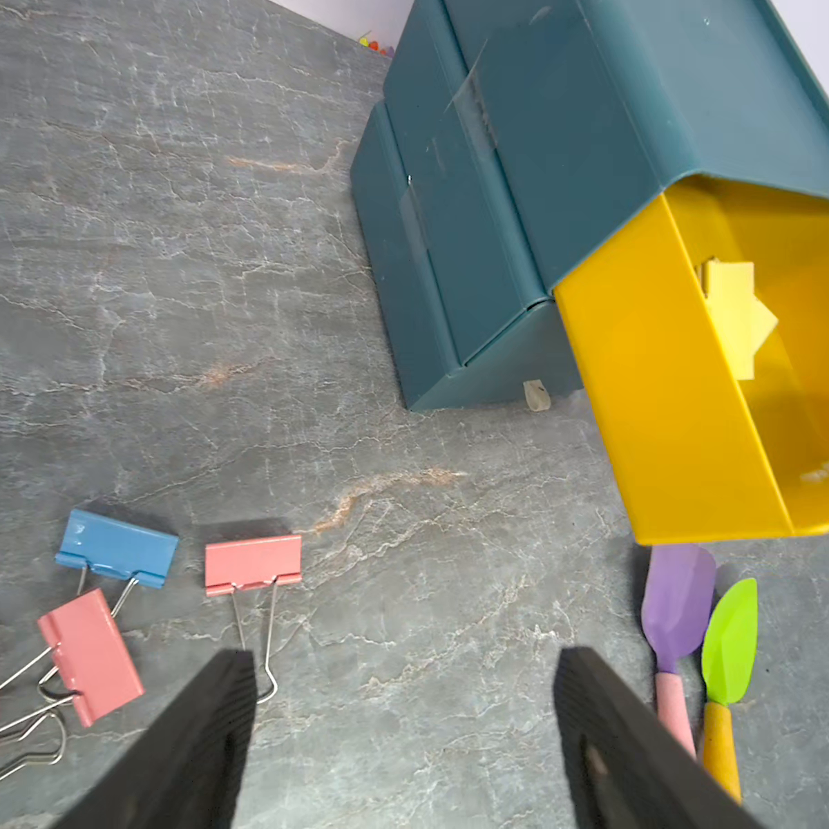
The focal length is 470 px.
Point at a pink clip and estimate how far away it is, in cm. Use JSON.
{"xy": [251, 562], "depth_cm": 25.6}
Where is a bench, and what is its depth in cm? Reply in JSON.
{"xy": [14, 286], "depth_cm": 26.6}
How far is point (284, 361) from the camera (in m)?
0.320
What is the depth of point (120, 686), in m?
0.213
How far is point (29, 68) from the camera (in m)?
0.314
